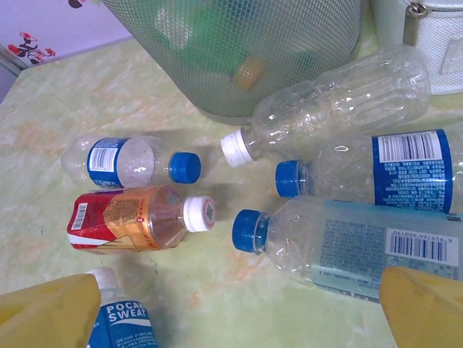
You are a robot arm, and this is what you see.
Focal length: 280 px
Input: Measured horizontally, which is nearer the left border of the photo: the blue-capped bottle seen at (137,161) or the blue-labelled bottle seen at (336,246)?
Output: The blue-capped bottle.
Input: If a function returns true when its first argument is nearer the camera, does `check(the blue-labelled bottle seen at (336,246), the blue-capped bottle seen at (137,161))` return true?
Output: Yes.
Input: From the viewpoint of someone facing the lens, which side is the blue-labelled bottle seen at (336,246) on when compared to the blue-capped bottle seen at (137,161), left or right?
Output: Left.
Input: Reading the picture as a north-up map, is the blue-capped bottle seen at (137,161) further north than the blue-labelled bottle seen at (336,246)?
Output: Yes.
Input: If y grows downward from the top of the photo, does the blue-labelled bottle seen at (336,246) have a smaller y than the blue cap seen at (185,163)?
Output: No.
